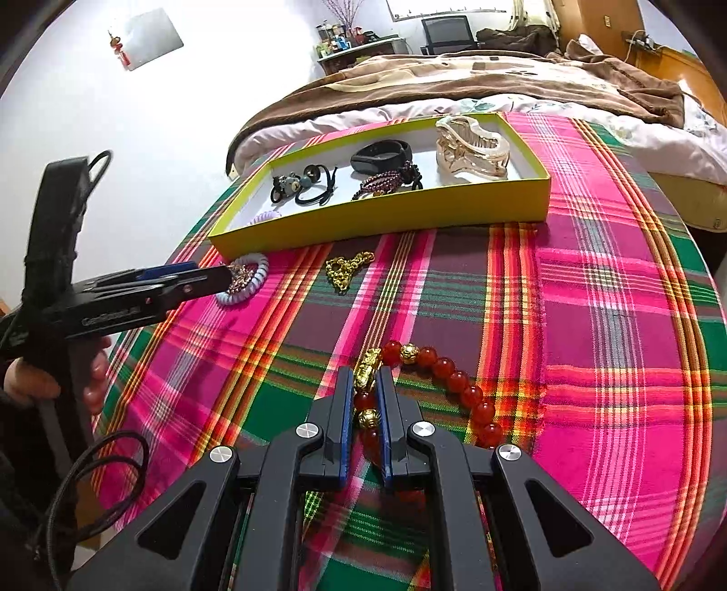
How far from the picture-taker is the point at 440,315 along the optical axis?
0.144 meters

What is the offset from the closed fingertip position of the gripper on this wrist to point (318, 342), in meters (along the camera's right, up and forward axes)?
(-0.026, 0.015, 0.029)

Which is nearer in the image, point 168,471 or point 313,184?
point 168,471

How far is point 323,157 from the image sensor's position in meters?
0.295

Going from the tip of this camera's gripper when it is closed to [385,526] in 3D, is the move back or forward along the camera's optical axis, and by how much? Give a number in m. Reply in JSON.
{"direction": "back", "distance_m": 0.040}

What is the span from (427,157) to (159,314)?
0.262 meters

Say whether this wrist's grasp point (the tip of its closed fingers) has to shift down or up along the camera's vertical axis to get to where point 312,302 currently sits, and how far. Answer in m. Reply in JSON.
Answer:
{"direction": "up", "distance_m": 0.039}

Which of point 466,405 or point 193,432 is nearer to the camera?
point 466,405

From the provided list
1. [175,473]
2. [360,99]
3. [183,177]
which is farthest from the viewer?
[183,177]

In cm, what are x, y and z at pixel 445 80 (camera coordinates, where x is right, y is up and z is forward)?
(27.0, 72.5, 65.6)

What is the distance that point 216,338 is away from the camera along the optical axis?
19.0 centimetres

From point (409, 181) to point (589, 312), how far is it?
0.539ft

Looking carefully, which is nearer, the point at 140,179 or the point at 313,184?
the point at 313,184

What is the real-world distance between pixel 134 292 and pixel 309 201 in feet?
0.609

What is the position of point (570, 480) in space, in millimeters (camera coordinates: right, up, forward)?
(86, -72, 73)

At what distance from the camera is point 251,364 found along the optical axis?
164mm

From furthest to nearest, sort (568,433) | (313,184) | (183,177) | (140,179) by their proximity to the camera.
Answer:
(183,177) → (140,179) → (313,184) → (568,433)

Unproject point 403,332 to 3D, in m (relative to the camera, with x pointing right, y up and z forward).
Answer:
(0.022, -0.014, 0.145)

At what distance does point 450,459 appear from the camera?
6.4cm

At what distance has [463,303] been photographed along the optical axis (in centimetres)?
14.3

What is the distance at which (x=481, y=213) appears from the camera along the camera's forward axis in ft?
0.536

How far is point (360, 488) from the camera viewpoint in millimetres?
103

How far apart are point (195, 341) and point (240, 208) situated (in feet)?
0.495

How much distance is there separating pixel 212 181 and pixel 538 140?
159.3 centimetres

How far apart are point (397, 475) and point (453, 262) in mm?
129

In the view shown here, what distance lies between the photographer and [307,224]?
19.5 cm

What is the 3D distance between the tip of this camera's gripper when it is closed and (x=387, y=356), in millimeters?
17
